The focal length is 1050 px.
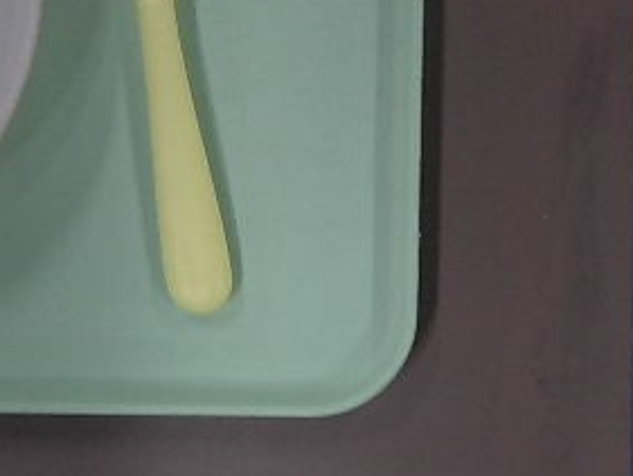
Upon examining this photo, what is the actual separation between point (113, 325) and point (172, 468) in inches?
2.07

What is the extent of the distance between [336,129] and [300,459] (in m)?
0.11

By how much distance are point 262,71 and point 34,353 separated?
122 millimetres

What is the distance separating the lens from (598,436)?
0.35 m

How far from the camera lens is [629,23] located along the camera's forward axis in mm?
342

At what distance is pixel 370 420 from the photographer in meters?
0.35

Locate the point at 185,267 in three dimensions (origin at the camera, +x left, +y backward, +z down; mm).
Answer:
(43, -351, 10)

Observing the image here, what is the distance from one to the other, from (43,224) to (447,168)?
0.447 ft

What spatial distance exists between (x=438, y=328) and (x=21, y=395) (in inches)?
5.63

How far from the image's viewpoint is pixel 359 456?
354mm

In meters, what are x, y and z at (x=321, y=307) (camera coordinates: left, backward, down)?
(-0.002, -0.351, 0.023)

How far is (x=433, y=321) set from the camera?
1.150 feet

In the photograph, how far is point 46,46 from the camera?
0.36m

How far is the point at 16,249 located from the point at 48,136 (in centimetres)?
3.9

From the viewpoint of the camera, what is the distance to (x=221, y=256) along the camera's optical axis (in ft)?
1.15

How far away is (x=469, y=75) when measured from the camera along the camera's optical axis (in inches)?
13.69

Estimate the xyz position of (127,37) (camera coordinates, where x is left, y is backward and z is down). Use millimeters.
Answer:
(62, -356, -66)

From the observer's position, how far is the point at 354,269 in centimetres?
35.0
